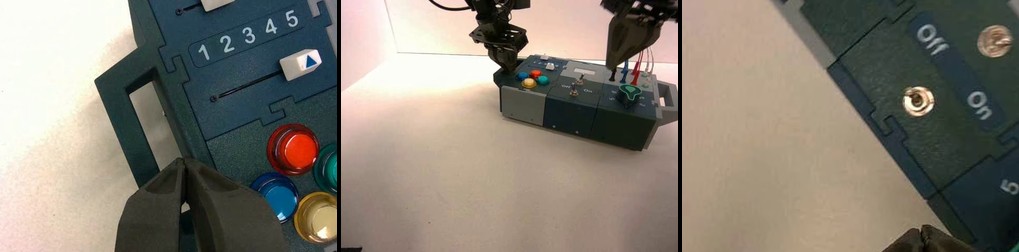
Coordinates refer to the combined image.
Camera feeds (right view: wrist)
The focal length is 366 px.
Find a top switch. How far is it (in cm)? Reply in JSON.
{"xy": [994, 39], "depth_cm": 20.1}
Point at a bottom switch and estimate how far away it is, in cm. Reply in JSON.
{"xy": [917, 101], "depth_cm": 21.2}
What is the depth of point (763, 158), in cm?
32.5
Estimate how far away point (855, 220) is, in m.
0.322
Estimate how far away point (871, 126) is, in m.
0.219
